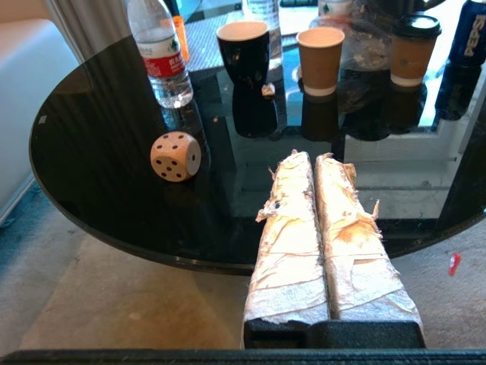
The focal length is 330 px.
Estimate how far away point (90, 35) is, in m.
1.576
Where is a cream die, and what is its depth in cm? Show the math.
Position in the image: (175, 156)
Opposite edges: (150, 156), (201, 156)
Apparent span = 201 - 150 = 51 px
Actual span ≈ 6.6 cm
Depth = focal length * actual span / apparent span = 330 * 6.6 / 51 = 42.7 cm
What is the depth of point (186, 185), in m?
0.445
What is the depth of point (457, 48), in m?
0.610
